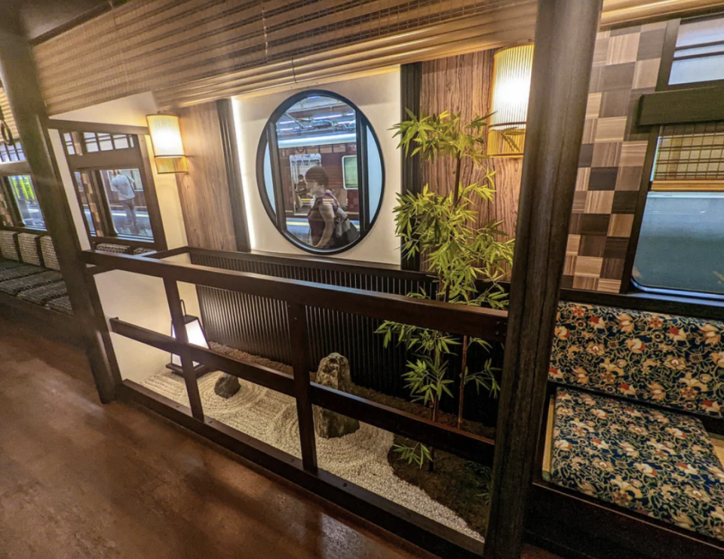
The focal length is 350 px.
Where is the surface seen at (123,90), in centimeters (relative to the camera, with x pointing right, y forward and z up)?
(-135, 195, 107)

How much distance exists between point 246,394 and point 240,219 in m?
1.55

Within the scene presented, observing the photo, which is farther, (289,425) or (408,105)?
(289,425)

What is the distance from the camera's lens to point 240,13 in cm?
146

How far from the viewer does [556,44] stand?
2.43ft

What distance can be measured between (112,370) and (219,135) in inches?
80.0

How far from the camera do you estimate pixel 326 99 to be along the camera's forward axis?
2.64 metres

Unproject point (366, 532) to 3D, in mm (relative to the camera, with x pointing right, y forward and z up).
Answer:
(21, 1494, -1097)

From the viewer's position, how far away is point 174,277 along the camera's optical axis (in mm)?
1744

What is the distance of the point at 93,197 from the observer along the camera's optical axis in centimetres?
380

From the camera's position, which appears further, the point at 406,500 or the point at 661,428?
the point at 406,500

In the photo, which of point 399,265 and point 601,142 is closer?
point 601,142

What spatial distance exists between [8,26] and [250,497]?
2714mm

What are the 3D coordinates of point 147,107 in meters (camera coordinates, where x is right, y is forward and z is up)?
(-1.78, 2.86, 1.43)

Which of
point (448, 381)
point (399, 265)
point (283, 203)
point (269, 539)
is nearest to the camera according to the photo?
point (269, 539)

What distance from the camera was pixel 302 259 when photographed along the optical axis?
2932 millimetres

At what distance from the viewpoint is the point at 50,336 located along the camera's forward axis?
11.8ft

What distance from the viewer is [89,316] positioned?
2305 millimetres

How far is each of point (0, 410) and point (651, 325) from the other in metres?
4.10

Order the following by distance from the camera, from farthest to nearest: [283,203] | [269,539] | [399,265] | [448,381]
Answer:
[283,203] → [399,265] → [448,381] → [269,539]

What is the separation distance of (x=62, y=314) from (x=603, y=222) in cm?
450

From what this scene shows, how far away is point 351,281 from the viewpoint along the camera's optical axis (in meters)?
2.71

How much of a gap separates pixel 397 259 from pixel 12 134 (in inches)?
185
